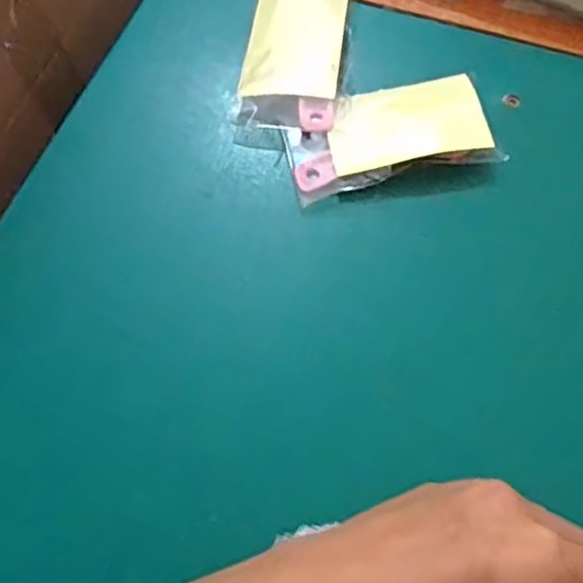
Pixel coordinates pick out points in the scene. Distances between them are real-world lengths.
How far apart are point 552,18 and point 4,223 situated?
362mm

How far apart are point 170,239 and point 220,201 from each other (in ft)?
0.118

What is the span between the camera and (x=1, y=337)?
1.251ft

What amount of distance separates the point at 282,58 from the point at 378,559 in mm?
290

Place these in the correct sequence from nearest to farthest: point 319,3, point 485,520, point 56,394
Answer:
point 485,520 → point 56,394 → point 319,3

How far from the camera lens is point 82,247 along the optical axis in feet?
1.312

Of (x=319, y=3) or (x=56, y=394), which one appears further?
(x=319, y=3)

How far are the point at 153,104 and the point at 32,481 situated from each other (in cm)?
22.0

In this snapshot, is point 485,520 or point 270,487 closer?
point 485,520

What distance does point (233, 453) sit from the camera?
1.326 feet

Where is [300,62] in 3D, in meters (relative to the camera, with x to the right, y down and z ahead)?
(0.005, -0.142, 0.422)

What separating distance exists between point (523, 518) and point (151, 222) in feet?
0.816

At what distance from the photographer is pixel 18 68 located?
45.9 centimetres

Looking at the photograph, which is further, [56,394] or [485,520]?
[56,394]

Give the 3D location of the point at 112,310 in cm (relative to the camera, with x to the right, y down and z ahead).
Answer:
(-9.9, 0.9, 40.1)

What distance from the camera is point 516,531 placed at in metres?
0.261

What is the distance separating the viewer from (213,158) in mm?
417

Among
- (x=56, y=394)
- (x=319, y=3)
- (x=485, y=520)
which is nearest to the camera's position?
(x=485, y=520)

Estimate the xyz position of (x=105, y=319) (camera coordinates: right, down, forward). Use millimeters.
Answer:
(-102, 14, 399)

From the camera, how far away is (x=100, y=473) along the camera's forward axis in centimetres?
38.6

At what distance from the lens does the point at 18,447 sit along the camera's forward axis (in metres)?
0.377

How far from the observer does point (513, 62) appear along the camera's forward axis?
17.27 inches

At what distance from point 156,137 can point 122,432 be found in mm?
168
